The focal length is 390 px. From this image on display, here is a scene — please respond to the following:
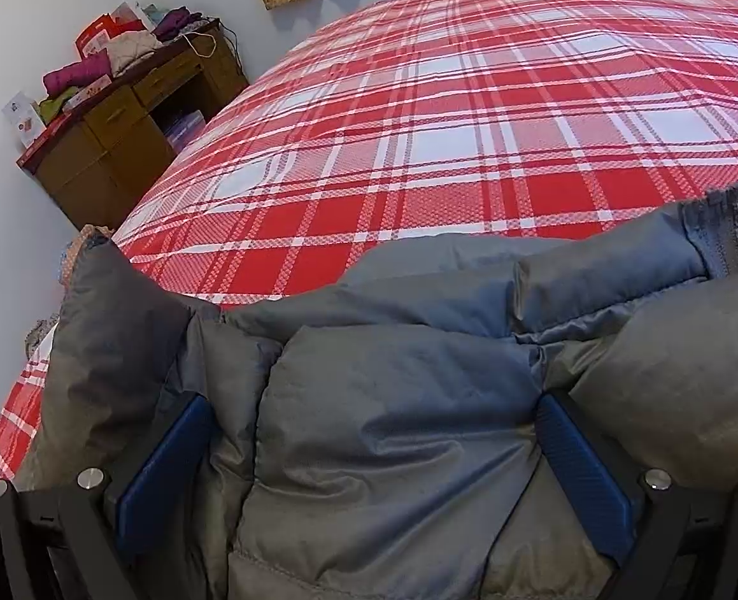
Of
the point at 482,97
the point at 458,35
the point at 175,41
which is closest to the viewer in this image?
the point at 482,97

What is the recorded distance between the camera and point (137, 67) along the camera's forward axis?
1200 millimetres

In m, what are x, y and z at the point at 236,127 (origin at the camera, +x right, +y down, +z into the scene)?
(-0.160, -0.206, 0.420)

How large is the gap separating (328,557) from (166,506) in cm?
3.8

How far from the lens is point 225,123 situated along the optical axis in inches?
18.14

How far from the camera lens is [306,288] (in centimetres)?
18.8

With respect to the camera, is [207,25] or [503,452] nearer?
[503,452]

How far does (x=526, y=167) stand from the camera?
19.1 centimetres

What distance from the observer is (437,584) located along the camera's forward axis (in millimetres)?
69

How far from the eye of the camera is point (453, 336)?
0.10m

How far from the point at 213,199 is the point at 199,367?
21.8 cm

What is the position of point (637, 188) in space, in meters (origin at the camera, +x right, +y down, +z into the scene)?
(0.132, -0.053, 0.154)

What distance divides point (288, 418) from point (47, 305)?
1.87m

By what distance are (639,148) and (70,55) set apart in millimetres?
2350

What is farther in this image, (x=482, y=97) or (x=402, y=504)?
(x=482, y=97)

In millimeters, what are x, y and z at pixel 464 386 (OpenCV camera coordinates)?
(23, 21, 92)

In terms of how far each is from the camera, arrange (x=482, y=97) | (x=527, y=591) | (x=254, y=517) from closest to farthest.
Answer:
1. (x=527, y=591)
2. (x=254, y=517)
3. (x=482, y=97)

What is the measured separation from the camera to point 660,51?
0.23 m

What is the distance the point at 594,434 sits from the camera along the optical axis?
2.95 inches

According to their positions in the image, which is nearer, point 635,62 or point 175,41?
point 635,62

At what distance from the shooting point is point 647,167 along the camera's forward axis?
159 millimetres

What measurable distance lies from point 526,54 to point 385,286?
1.053 ft

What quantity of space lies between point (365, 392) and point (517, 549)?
0.05 m
